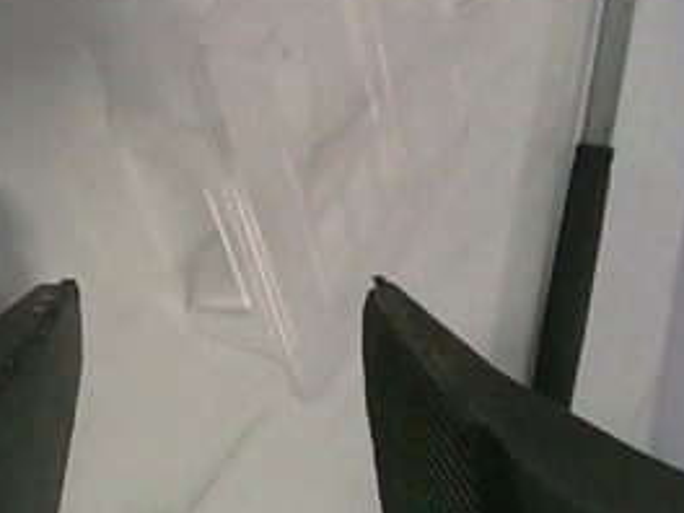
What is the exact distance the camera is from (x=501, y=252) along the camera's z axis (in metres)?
0.357

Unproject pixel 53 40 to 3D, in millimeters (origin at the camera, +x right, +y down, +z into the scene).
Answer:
(-43, -32, 146)

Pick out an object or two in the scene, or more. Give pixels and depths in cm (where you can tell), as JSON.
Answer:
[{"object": "clear lid", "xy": [325, 130]}, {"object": "hammer", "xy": [597, 172], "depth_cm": 40.5}]

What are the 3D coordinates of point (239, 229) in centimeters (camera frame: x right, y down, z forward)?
(-1.8, -0.5, 17.2)

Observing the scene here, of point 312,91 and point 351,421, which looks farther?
point 351,421

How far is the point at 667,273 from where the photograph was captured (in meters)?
0.676

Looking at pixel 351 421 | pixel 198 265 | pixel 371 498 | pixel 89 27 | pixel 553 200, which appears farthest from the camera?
pixel 553 200

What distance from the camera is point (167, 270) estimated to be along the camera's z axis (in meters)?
0.183

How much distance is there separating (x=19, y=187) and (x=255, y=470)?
104 mm

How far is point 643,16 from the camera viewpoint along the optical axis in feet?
1.612

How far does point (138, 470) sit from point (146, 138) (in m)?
0.062

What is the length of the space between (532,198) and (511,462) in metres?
0.298

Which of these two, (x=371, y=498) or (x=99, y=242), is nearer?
(x=99, y=242)

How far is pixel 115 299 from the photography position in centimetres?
17.1

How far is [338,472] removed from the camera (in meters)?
0.269

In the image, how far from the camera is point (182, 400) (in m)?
0.197

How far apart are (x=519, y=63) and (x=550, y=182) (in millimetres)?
70

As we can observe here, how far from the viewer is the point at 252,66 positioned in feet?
0.599
